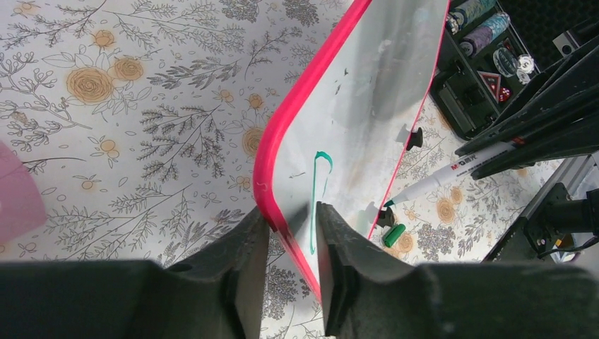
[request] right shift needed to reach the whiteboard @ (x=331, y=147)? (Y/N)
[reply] Y
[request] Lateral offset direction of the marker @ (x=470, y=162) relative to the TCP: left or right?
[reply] right
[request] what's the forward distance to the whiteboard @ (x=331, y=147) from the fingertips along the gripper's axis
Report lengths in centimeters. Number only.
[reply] 3.0
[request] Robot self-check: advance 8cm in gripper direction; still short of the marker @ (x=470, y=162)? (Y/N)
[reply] N
